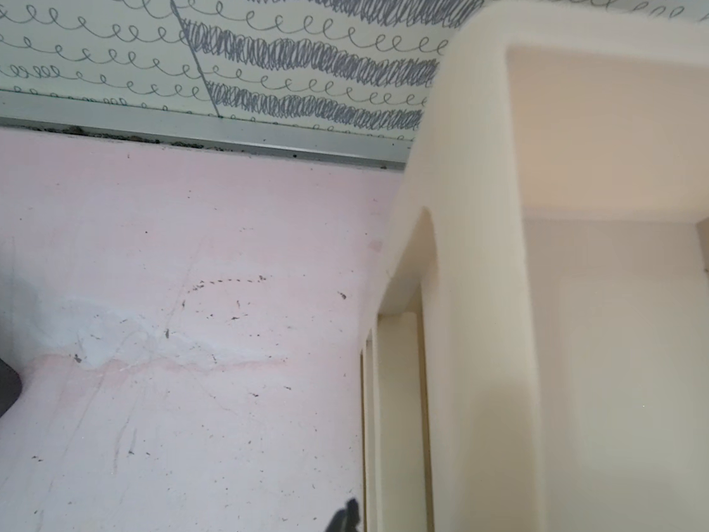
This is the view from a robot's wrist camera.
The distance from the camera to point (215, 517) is 29.8cm.
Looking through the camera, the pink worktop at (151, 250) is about 34.7cm away.
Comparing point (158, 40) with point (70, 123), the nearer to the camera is point (158, 40).
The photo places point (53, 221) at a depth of 35.1cm.
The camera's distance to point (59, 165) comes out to 36.3cm.
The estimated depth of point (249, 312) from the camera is 33.7cm.
